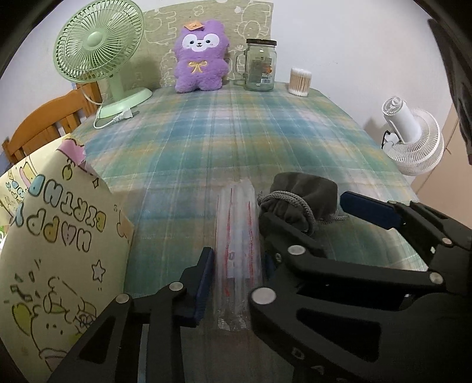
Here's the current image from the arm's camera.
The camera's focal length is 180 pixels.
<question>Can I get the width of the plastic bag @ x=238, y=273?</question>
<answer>approx. 2.7 centimeters</answer>
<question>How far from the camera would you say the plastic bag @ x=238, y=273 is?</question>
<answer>approx. 9.7 centimeters</answer>
